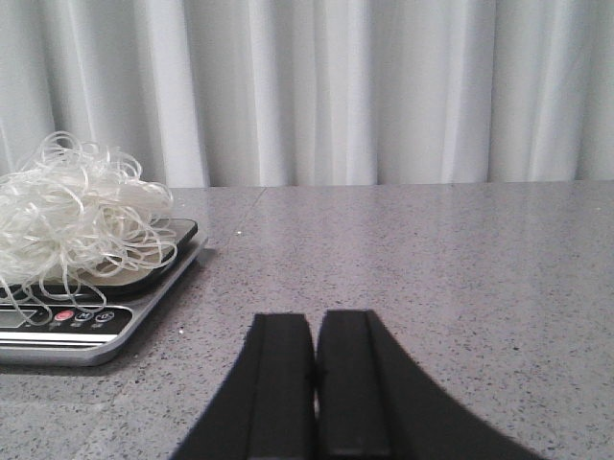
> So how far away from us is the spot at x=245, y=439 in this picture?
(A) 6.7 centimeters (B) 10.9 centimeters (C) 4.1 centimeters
(A) 6.7 centimeters
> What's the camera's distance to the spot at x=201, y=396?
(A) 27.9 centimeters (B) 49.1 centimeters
(A) 27.9 centimeters
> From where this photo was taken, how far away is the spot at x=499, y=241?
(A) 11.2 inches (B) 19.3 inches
(B) 19.3 inches
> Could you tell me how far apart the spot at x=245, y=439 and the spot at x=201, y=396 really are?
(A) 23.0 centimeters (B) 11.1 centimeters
(A) 23.0 centimeters
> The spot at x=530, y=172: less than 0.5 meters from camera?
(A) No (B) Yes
(A) No
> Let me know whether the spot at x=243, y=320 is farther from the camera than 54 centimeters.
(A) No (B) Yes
(A) No
